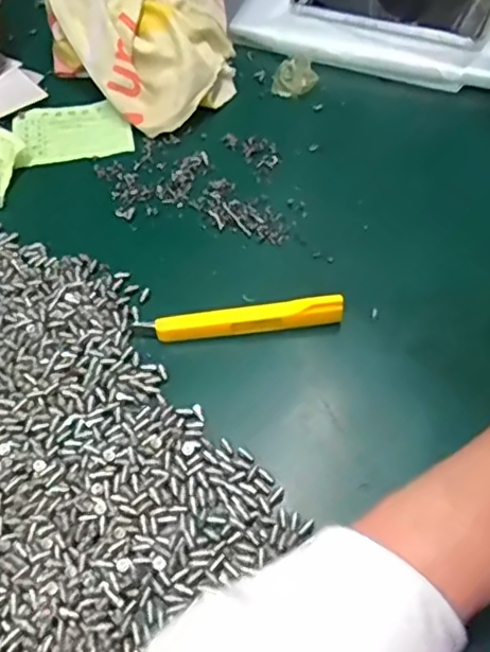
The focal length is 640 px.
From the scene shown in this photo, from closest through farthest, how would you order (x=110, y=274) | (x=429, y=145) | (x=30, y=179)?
(x=110, y=274)
(x=30, y=179)
(x=429, y=145)

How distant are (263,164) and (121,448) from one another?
241 mm

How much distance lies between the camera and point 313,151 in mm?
485

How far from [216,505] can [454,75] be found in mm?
390

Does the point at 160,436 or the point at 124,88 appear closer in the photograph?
the point at 160,436

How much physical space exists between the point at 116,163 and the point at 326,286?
19.0cm

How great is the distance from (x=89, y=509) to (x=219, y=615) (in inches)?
4.62

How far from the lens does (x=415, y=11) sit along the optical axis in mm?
614

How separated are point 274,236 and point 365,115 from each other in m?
0.152

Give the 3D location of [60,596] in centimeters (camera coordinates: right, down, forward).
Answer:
(-8.8, 12.9, 30.6)

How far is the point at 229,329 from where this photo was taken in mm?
389

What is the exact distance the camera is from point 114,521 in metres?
0.329

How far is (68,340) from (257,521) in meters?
0.158

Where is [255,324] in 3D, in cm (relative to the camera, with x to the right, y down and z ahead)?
(0.6, -0.1, 39.1)

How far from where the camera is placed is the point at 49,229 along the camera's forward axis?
44.9 cm

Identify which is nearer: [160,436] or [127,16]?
[160,436]

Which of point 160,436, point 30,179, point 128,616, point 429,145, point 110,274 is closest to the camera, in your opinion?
point 128,616

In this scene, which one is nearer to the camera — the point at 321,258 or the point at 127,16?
the point at 321,258

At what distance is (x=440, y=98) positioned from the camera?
1.677ft

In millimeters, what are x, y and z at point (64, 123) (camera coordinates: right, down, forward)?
(-146, -164, 510)

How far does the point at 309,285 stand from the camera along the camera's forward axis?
1.358ft

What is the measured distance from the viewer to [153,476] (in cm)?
34.3

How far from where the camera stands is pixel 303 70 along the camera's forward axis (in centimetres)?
51.7
